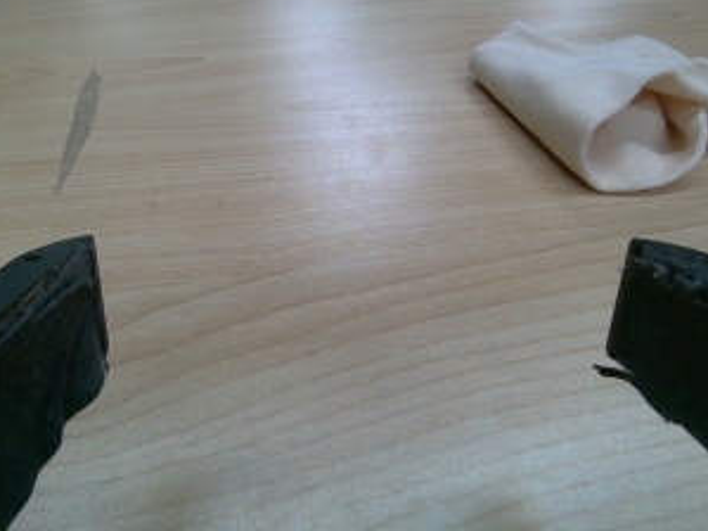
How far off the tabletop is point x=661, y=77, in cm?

Its height is 3.0 cm.

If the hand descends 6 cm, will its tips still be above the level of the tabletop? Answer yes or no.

No

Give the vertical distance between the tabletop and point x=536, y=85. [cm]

Its height is 1.9 cm.

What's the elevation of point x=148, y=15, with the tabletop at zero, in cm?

It's 0.0 cm up.

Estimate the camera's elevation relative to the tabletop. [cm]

It's 11.9 cm up.

